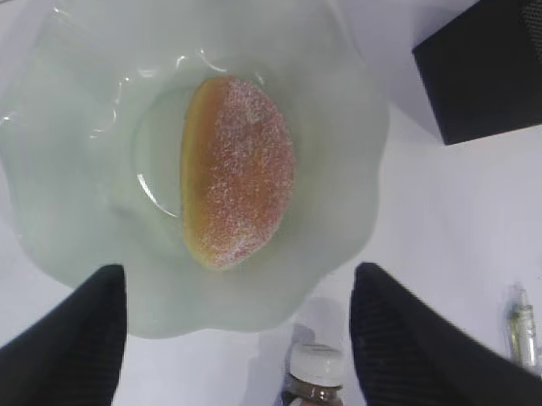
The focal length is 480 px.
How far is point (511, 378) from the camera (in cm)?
7.0
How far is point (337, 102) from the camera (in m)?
0.284
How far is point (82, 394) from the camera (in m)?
0.089
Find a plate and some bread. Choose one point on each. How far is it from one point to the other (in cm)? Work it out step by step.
Plate: at (45, 129), depth ≈ 28.2 cm
Bread: at (238, 169), depth ≈ 25.8 cm
Gap in the image plane ≈ 11.5 cm
Depth gap = 28.2 - 25.8 = 2.4 cm
Distance = √(gap in the image plane² + depth gap²) = √(11.5² + 2.4²) = 11.7 cm
